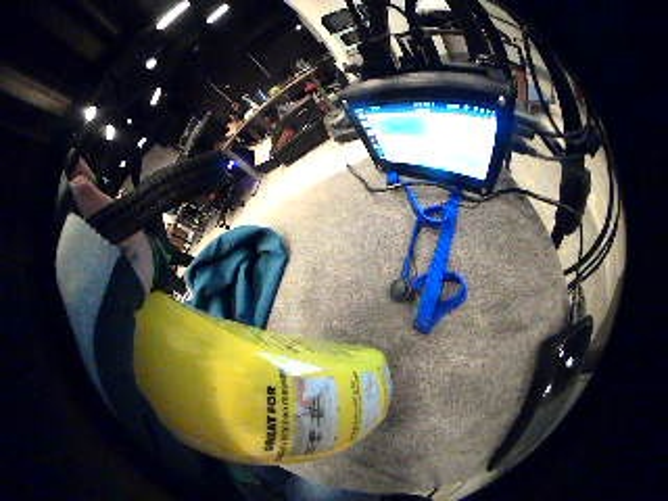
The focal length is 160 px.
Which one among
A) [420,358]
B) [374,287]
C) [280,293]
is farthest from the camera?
[280,293]

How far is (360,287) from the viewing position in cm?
8.5

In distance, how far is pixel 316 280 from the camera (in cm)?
10.3

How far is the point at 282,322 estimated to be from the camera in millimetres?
102

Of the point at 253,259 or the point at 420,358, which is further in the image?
the point at 253,259

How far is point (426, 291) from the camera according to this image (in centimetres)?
6.1

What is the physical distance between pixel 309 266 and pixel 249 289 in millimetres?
62

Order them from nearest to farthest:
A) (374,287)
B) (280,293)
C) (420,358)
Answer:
(420,358) < (374,287) < (280,293)

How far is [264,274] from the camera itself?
0.119 m

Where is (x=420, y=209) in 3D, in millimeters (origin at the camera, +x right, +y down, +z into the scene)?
(42, -16, 74)

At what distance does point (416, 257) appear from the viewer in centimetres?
7.5

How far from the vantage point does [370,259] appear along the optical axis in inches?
3.41

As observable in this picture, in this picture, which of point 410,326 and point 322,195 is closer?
point 410,326

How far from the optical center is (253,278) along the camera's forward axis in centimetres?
12.4

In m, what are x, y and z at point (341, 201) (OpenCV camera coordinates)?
(0.002, -0.029, 0.111)

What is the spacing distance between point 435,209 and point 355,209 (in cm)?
4.9

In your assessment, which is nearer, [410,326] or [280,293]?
[410,326]

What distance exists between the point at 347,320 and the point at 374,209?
6.7 centimetres

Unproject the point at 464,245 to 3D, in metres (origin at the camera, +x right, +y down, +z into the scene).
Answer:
(0.060, 0.002, 0.063)

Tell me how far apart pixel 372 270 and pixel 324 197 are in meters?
0.069

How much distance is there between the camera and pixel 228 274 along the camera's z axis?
129 millimetres

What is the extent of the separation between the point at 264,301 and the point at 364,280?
3.10 inches

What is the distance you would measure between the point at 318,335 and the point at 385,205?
0.295 ft
